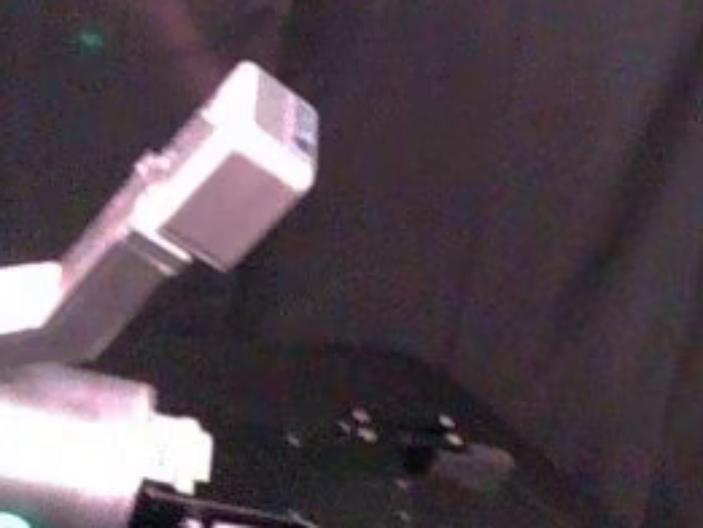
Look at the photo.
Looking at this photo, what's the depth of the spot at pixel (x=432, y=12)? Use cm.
80.1 centimetres
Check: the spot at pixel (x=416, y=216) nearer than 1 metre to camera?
yes
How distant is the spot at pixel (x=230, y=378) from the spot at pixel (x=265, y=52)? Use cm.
23.6 centimetres
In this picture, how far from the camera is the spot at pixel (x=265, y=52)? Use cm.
78.0 centimetres
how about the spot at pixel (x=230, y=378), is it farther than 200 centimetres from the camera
no
